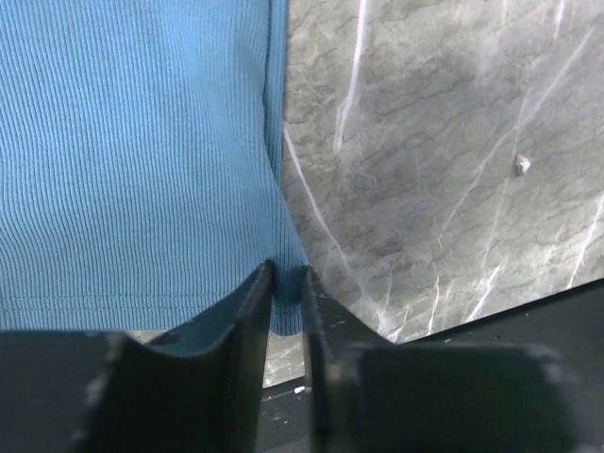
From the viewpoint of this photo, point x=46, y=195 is 135 millimetres away.
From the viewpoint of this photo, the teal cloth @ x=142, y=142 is 133 millimetres away.
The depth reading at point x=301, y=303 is 147 millimetres.
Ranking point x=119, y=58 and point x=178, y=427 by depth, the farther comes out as point x=119, y=58.
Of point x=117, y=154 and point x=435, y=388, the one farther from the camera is point x=117, y=154.
